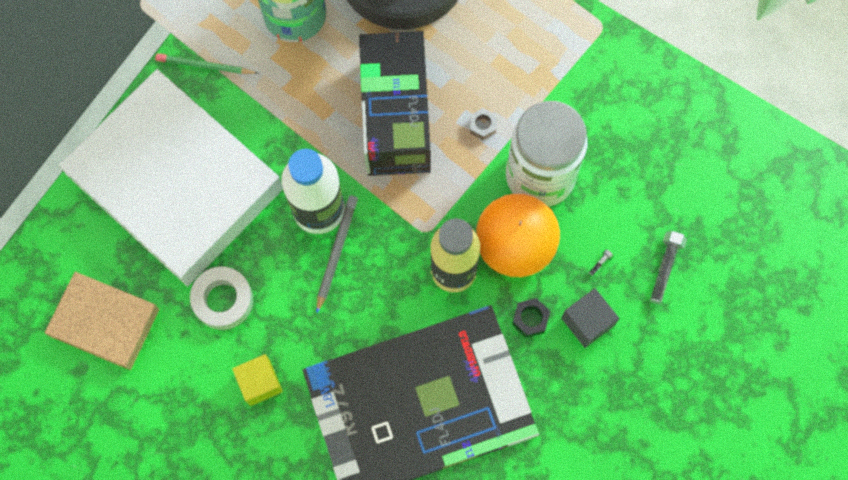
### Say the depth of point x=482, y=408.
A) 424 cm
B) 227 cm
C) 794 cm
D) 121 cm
D

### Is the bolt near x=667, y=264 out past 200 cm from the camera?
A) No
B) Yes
A

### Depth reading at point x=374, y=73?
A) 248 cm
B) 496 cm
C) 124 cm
C

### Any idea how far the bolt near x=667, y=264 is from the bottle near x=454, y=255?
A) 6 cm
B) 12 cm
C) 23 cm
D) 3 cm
C

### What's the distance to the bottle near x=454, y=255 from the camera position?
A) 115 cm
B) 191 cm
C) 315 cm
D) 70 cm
A

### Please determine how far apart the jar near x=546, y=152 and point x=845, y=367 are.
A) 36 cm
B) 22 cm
A

